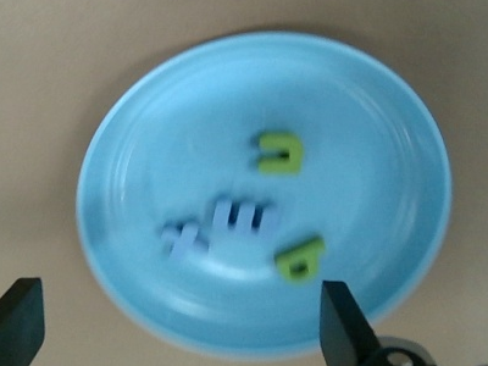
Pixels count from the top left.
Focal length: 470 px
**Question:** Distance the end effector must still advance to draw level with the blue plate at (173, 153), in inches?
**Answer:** 4.1 in

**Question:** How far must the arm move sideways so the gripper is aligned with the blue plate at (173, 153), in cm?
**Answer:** Left by 1.1 cm

